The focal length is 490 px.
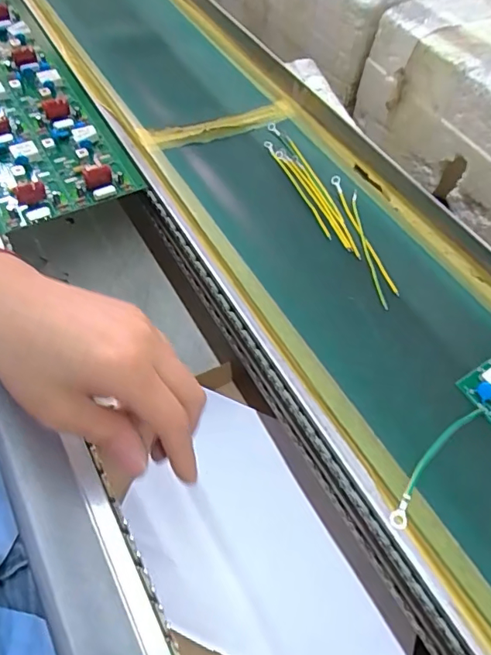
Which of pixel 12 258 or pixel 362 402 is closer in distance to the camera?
pixel 12 258

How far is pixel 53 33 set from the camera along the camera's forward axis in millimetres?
569

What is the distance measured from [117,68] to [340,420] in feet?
1.549

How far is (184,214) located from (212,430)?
18.4 cm

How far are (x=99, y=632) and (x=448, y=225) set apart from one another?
0.390 meters

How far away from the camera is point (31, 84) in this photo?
0.513 metres

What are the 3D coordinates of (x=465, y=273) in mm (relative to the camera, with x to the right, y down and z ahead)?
(186, -47, 416)

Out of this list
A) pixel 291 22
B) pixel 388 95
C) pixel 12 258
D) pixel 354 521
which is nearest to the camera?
pixel 12 258

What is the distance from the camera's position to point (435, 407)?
346 millimetres

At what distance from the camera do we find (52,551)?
0.272m

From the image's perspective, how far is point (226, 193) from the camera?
1.434 ft

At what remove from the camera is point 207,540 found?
0.380m

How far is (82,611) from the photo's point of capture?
259mm

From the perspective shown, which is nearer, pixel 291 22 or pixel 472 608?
pixel 472 608

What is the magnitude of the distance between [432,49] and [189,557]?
0.548 m

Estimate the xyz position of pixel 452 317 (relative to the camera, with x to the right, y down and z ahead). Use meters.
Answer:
(0.163, -0.009, 0.389)

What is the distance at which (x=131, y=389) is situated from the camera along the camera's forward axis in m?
0.231

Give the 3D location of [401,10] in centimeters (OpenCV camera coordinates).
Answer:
(18.7, -37.9, 55.7)

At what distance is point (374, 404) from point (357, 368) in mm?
28

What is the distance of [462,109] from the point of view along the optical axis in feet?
1.671

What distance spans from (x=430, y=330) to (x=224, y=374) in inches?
6.92

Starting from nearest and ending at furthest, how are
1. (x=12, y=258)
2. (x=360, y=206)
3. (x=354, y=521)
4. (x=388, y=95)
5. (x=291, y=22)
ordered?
(x=12, y=258), (x=354, y=521), (x=360, y=206), (x=388, y=95), (x=291, y=22)

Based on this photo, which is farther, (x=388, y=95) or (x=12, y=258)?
(x=388, y=95)
